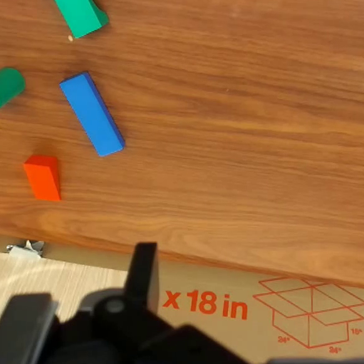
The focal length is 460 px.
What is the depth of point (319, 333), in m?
0.578
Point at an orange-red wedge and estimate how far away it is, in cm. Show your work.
Location: (44, 177)
Edges: (27, 179), (59, 177)
Size in the image = √((59 - 27)² + (179 - 177)²) = 32 px
Real size ≈ 3.8 cm
Depth = focal length · real size / size in the image = 460 · 3.8 / 32 = 54.6 cm
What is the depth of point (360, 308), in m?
0.596
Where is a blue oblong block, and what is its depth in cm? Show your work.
Location: (92, 114)
Edges: (72, 77), (112, 153)
Size in the image = √((112 - 72)² + (153 - 77)²) = 86 px
Real size ≈ 9.0 cm
Depth = focal length · real size / size in the image = 460 · 9.0 / 86 = 48.1 cm
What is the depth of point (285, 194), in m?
0.536
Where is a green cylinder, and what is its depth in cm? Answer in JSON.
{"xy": [8, 86], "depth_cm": 46.8}
